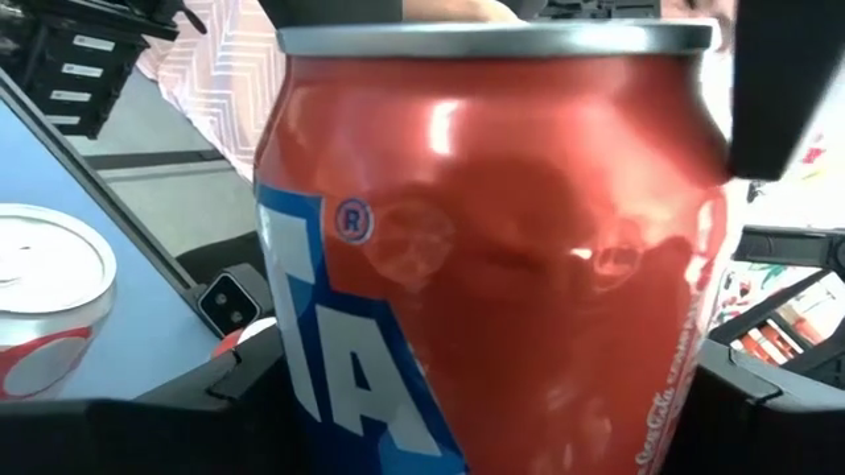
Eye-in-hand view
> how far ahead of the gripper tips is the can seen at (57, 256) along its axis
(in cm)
Looks like 6.8 cm.
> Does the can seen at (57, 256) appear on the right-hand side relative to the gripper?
nope
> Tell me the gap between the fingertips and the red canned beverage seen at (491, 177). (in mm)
The fingertips are 64 mm from the red canned beverage seen at (491, 177).
